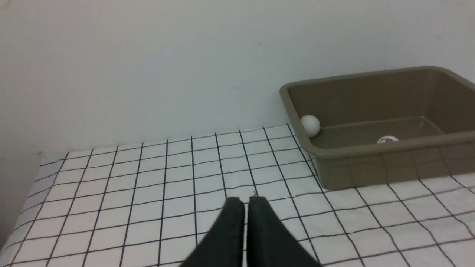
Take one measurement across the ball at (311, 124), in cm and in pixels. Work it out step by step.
True span ≈ 3.9 cm
Opposite edges: (306, 114), (316, 134)
Span in pixels = √((316 − 306)² + (134 − 114)²) = 22 px
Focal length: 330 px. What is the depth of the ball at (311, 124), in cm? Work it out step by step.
Distance from the camera = focal length × true span ÷ span in pixels = 330 × 3.9 ÷ 22 = 58.5 cm
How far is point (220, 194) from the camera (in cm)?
51.8
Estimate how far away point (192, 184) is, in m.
0.543
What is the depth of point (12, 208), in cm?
72.4
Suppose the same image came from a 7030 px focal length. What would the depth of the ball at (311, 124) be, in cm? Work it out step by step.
Distance from the camera = focal length × true span ÷ span in pixels = 7030 × 3.9 ÷ 22 = 1246.2 cm
